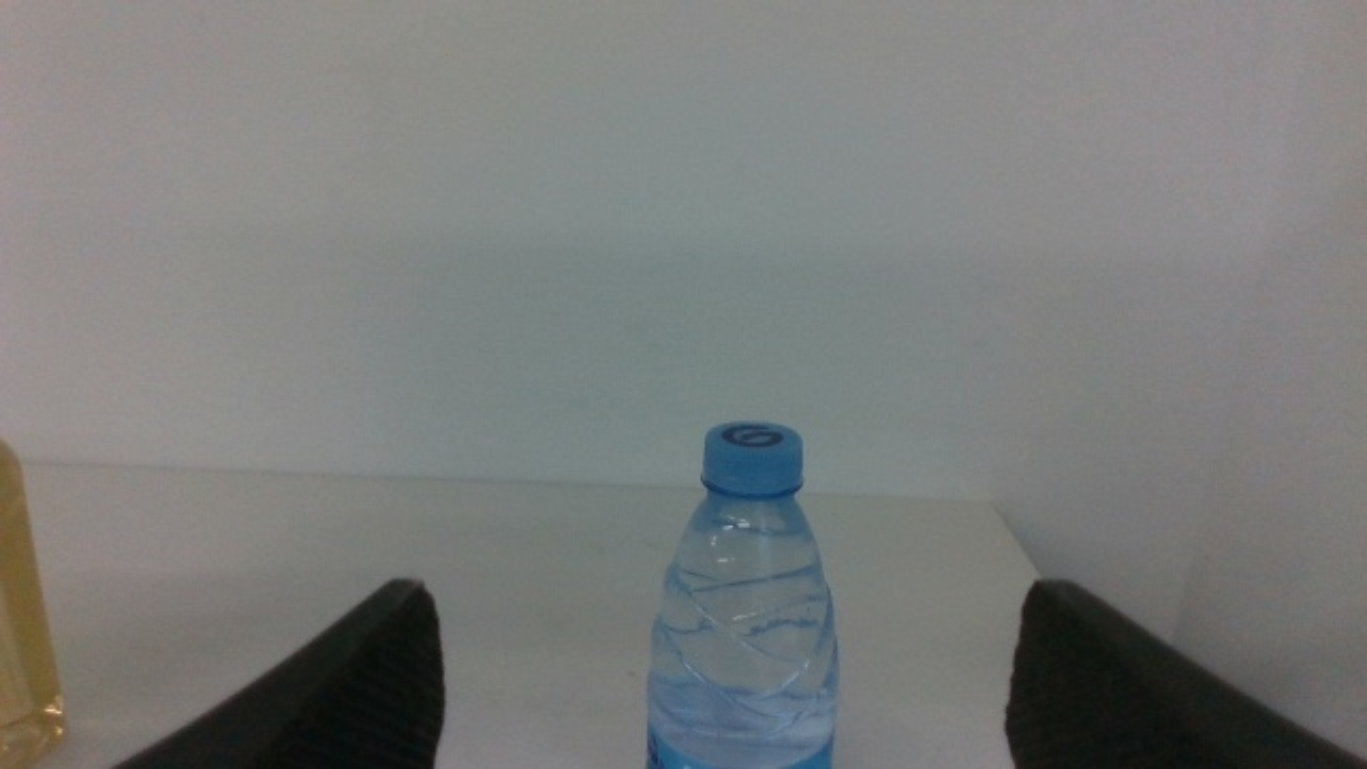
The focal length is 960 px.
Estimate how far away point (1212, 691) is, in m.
0.09
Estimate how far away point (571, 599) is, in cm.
52.1
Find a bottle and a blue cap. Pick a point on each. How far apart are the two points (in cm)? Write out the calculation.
Bottle: pixel (742, 684), depth ≈ 29.8 cm
Blue cap: pixel (752, 449), depth ≈ 29.8 cm
Difference across the image ≈ 7.2 cm
Depth difference = 29.8 - 29.8 = 0.0 cm
Straight-line distance = √(difference across the image² + depth difference²) = √(7.2² + 0.0²) = 7.2 cm
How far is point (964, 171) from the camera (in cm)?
57.8
